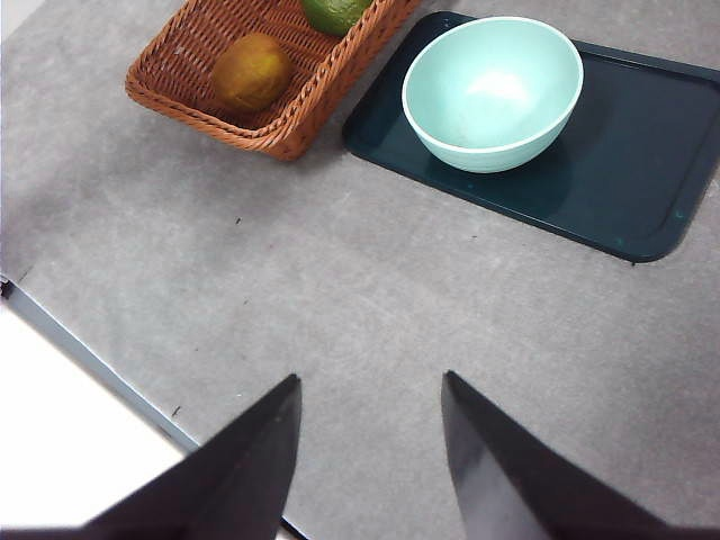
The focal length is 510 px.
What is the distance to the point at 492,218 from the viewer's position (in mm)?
370

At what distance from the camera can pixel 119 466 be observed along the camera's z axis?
14.14 inches

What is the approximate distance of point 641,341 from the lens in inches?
12.16

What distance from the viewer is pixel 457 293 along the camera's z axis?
1.155 feet

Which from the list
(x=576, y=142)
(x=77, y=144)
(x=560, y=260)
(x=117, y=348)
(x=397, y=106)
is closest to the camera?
(x=560, y=260)

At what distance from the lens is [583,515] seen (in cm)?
6.8

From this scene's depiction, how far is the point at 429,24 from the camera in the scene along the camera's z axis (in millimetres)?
465

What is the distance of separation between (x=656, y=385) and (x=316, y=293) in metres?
0.228

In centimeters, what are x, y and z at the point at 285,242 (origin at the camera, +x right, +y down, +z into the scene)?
(-6.7, -2.1, 40.7)

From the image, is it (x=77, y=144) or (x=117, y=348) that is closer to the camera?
(x=117, y=348)

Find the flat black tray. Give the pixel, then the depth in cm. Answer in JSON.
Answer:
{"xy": [636, 158], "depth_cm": 35.7}

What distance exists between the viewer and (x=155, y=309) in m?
0.411

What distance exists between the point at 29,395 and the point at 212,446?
40.5cm

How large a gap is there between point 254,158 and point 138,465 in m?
0.264

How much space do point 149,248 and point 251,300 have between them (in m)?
0.119

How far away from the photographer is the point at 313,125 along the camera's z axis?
42.4 cm

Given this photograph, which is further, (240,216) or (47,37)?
(47,37)

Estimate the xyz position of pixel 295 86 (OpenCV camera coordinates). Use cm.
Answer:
(-6.8, -16.8, 46.8)
